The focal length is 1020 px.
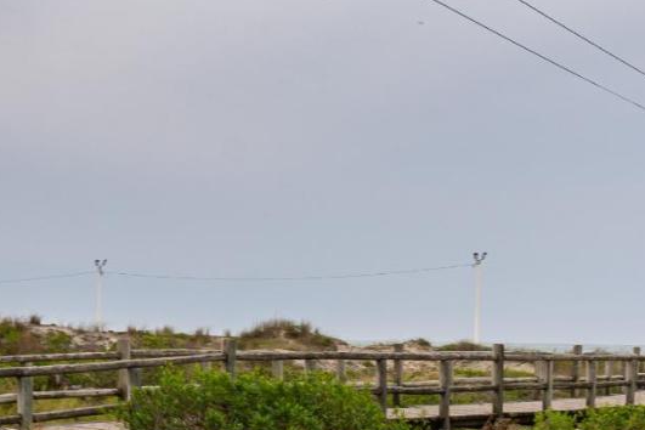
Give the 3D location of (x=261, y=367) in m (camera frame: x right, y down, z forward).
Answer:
(-0.79, 1.98, 13.09)

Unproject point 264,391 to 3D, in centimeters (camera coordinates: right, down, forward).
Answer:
(-59, 179, 1021)

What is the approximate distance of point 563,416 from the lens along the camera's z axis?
13.6 metres

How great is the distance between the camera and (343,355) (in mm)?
14036

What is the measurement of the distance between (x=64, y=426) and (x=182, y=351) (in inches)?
249

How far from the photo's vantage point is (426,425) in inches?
578

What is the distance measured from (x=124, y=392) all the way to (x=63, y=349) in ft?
38.4

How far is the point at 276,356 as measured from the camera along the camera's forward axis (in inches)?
539

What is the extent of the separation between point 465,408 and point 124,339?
5.69 m

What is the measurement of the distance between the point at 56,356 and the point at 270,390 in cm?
1007

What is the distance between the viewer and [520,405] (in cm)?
1797

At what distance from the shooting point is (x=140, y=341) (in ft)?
86.9

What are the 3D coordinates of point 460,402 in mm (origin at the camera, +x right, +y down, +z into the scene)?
(2574, 3510, 18915)

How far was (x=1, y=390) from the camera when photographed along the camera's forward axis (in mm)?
17493

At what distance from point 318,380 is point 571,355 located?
10.1m

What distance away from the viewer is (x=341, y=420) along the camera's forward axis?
424 inches

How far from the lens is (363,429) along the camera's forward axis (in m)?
11.0

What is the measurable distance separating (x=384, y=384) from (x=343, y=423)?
3.30 meters
